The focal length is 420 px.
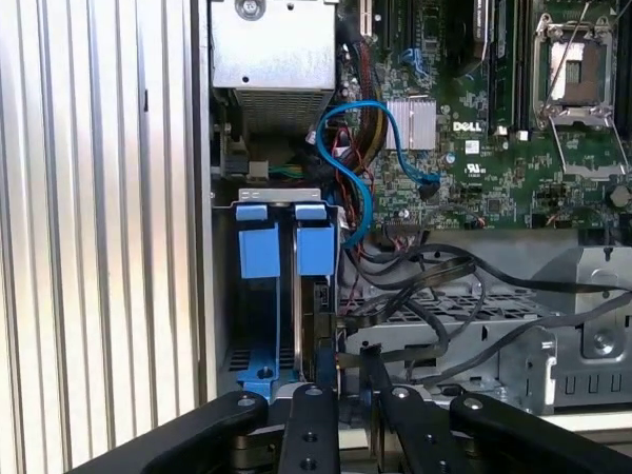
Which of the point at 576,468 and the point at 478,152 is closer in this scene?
the point at 576,468

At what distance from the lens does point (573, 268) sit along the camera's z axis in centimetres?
31.4

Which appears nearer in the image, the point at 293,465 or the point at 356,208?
the point at 293,465

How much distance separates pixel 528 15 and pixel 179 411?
1.549 ft

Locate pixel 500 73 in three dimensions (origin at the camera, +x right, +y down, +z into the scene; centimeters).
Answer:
(15.9, -14.1, 35.7)

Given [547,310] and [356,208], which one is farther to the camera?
[547,310]

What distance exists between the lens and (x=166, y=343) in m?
0.375

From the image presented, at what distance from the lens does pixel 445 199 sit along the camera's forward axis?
37.6cm

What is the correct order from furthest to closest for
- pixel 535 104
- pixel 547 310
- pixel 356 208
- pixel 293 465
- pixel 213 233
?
1. pixel 535 104
2. pixel 547 310
3. pixel 356 208
4. pixel 213 233
5. pixel 293 465

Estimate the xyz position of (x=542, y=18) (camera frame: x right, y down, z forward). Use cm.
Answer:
(20.4, -19.7, 37.2)

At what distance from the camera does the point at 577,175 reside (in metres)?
0.391

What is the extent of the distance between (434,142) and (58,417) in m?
0.413

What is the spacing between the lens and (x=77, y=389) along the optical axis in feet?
1.205

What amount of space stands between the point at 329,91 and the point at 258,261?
0.097 m

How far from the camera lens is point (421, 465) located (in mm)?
83

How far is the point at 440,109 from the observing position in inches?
14.50

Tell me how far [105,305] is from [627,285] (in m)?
0.421

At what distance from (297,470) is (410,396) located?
0.046 m

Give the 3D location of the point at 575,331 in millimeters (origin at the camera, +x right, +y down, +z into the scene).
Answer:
(196, 71, 314)

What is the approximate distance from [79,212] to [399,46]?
312 mm

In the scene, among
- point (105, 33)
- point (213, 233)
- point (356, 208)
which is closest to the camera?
point (213, 233)

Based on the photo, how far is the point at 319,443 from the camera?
0.092 meters

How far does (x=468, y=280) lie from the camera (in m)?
0.390
